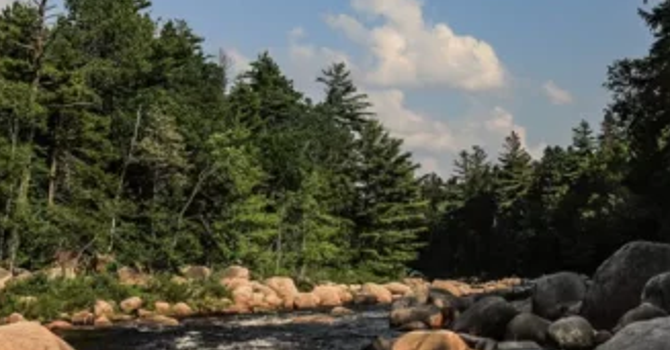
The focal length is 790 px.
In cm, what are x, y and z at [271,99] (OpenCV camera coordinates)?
(-549, -671, 7030)

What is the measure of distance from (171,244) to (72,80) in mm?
9047

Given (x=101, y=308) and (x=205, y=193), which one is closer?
(x=101, y=308)

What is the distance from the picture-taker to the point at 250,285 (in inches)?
1392

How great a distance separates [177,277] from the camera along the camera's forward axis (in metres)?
36.6

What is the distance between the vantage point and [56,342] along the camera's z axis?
15395 millimetres

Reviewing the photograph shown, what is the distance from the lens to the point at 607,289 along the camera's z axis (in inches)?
770

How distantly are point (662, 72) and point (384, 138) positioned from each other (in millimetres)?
41964

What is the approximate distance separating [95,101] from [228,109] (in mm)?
14183

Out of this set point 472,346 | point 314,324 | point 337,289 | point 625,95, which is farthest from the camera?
point 337,289

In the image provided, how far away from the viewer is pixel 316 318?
28.3m

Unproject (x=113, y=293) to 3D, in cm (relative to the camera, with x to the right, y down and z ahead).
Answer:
(-762, 409, 2891)

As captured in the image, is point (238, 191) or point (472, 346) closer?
point (472, 346)

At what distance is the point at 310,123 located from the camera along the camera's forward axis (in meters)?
66.8

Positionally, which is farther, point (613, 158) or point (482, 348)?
point (613, 158)

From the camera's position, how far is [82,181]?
39.9 metres

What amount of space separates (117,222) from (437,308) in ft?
69.9

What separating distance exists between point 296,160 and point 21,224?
23.4 m

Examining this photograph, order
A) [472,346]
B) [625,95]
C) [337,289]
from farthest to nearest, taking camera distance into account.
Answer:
1. [337,289]
2. [625,95]
3. [472,346]

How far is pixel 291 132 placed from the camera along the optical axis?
56107 mm

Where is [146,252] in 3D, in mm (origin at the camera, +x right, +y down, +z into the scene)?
(-8936, 3673, 39506)

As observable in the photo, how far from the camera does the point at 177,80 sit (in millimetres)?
47682

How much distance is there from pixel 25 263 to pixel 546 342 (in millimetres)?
24649
